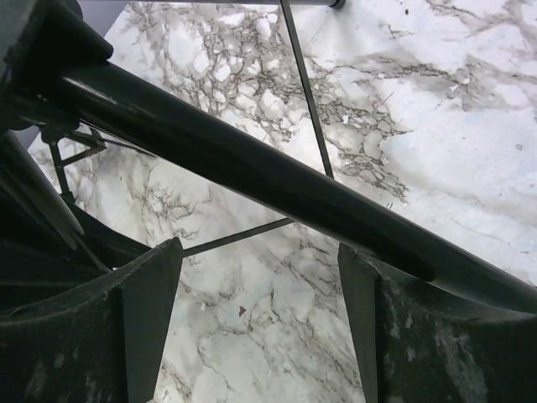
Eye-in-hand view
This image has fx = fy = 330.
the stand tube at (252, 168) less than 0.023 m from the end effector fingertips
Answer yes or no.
No
